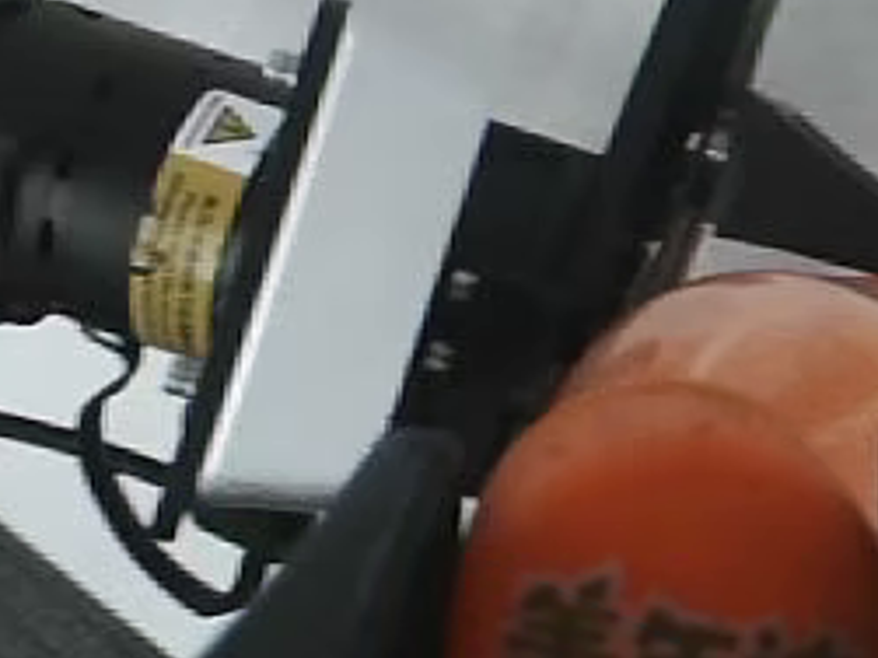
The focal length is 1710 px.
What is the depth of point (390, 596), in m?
0.094
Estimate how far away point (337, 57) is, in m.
0.222
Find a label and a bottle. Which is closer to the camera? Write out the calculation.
Label: pixel (218, 148), depth ≈ 29.4 cm
Bottle: pixel (669, 631), depth ≈ 10.3 cm
Depths: 10.3 < 29.4
Closer: bottle
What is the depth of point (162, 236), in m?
0.291
